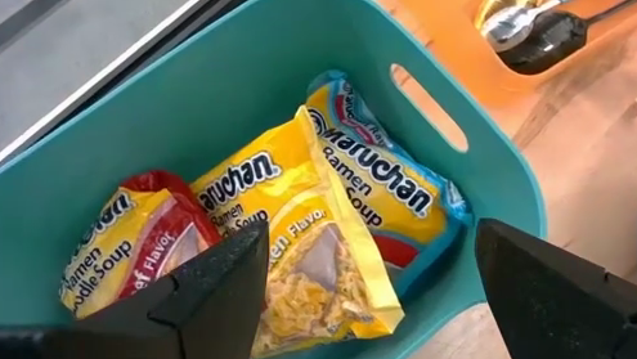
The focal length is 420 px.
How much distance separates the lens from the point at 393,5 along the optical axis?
1.094 feet

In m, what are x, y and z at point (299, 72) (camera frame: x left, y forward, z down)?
(0.011, 0.252, -0.065)

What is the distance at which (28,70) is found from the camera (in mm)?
1336

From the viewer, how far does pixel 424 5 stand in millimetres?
304

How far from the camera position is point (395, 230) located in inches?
9.31

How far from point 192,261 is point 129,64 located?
0.972 feet

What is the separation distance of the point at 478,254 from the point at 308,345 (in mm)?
153

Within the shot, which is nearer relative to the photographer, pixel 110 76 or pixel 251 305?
pixel 251 305

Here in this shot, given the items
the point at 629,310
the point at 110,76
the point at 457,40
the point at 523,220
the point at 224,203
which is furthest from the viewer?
the point at 110,76

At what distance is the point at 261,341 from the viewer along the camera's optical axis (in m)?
0.235

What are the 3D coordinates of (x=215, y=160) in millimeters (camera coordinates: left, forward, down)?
(67, 277, -13)

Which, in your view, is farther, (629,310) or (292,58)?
(292,58)

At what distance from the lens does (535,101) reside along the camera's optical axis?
304 millimetres

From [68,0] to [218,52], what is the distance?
1508mm

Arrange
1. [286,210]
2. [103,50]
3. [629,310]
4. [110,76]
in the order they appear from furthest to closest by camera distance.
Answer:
[103,50] > [110,76] > [286,210] > [629,310]

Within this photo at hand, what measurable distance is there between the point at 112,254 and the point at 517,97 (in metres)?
0.289

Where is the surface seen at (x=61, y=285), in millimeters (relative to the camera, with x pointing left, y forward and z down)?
(158, 263, 65)

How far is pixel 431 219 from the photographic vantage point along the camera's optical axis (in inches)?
9.20

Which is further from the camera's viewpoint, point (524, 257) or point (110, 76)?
point (110, 76)

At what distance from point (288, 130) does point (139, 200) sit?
9.3 cm

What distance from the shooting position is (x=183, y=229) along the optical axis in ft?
0.755

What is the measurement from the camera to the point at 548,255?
0.080 m

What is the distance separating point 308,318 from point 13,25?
1646 millimetres
